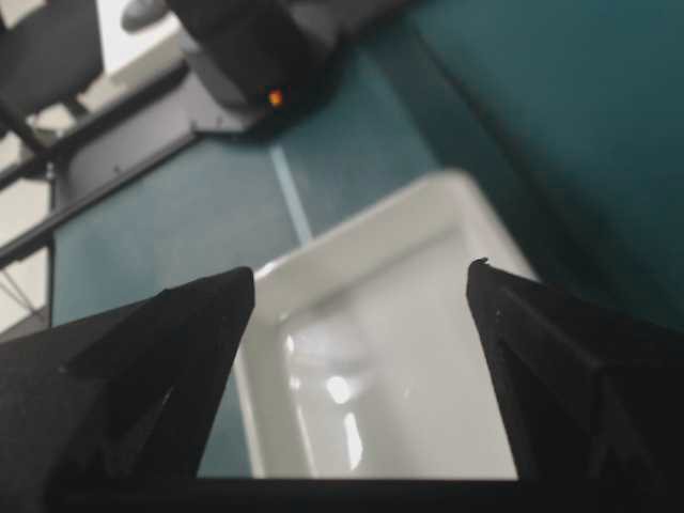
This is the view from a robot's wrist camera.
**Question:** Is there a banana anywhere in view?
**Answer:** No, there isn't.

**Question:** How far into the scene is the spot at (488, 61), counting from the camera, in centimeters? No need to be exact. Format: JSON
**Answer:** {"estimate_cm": 63}

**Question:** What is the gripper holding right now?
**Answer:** The gripper isn't holding anything; its dark fingers are open and apart.

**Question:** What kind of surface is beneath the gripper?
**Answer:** It is a dark teal or blue-green surface with a thin pale line on it.

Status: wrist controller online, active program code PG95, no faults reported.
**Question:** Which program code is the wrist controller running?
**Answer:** The active program code is PG95.

